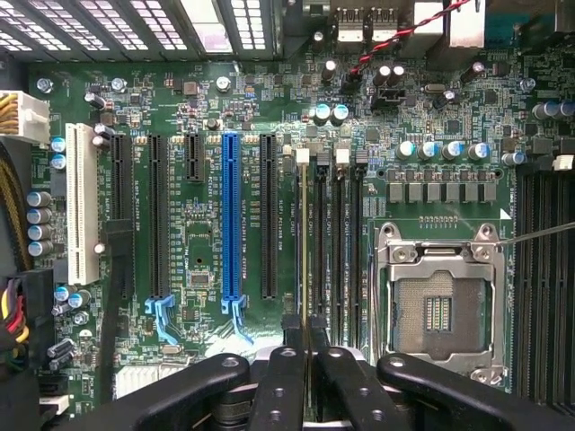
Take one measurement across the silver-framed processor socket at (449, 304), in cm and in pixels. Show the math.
Physical size ≈ 6.7 cm
Edge pixels: (387, 304), (505, 304)
Size in pixels = 505 − 387 = 118 px
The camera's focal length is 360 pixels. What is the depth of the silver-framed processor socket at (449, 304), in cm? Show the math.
Depth = focal length × physical size / size in pixels = 360 × 6.7 / 118 = 20.4 cm
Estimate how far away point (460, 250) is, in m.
0.20
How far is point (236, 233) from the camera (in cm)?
19.2
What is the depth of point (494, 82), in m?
0.20
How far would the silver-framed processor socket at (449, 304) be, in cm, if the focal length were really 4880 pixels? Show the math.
Depth = focal length × physical size / size in pixels = 4880 × 6.7 / 118 = 277.1 cm
